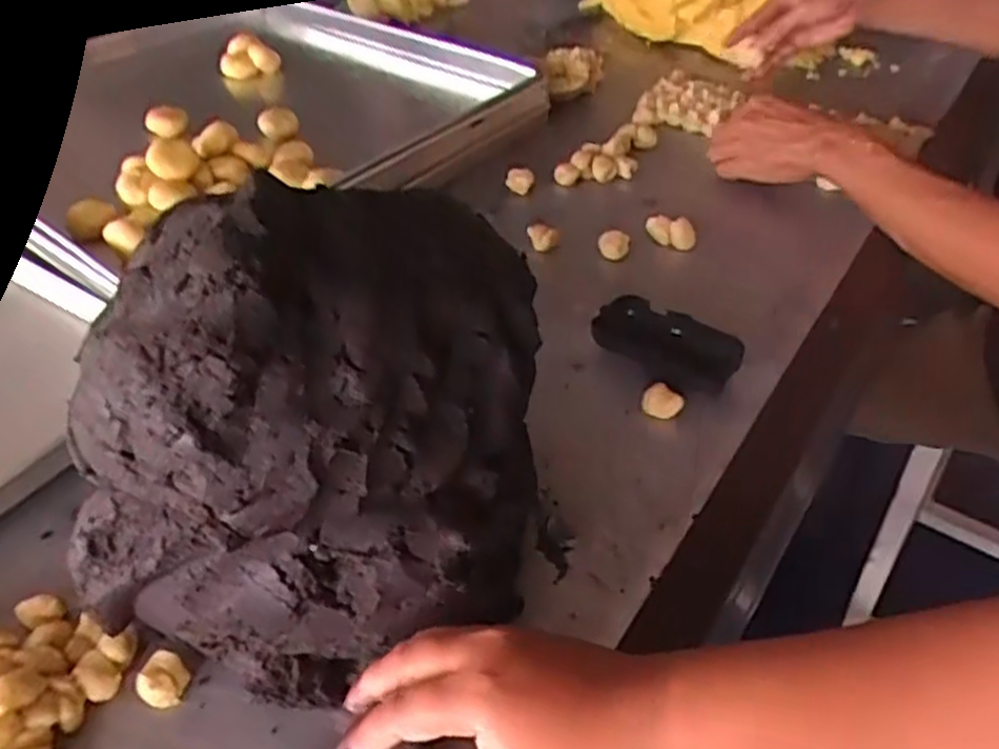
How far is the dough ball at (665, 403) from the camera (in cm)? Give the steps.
Opposite edges: (644, 391), (677, 415)
True span ≈ 2.9 cm
Span in pixels = √((677 − 644)² + (415 − 391)²) = 41 px
Focal length ≈ 820 px
Depth = focal length × true span ÷ span in pixels = 820 × 2.9 ÷ 41 = 58.0 cm
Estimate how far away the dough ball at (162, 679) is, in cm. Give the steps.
Opposite edges: (180, 657), (146, 704)
True span ≈ 3.2 cm
Span in pixels = √((180 − 146)² + (704 − 657)²) = 58 px
Depth = focal length × true span ÷ span in pixels = 820 × 3.2 ÷ 58 = 45.2 cm
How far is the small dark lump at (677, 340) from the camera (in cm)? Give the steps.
Opposite edges: (596, 315), (739, 368)
True span ≈ 11.5 cm
Span in pixels = √((739 − 596)² + (368 − 315)²) = 153 px
Depth = focal length × true span ÷ span in pixels = 820 × 11.5 ÷ 153 = 61.6 cm
